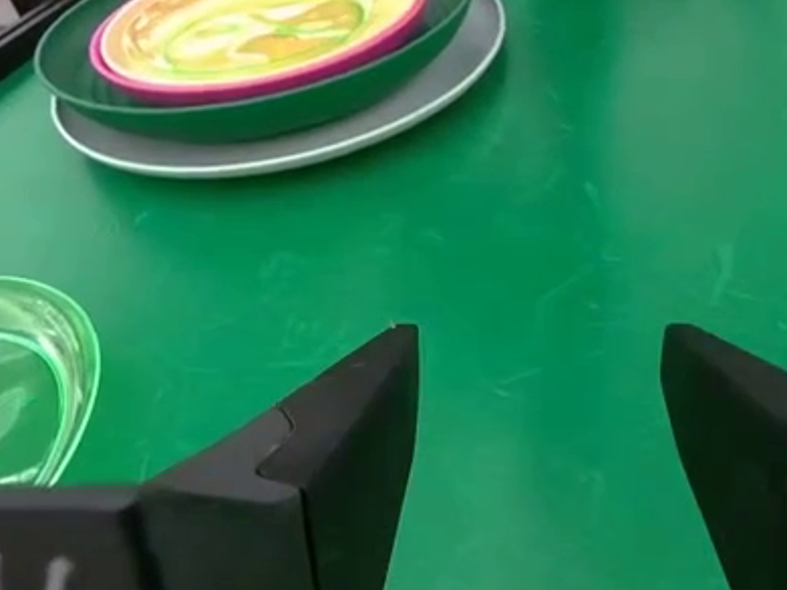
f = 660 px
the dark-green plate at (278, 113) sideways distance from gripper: left 10 cm
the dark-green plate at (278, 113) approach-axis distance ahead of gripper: 21 cm
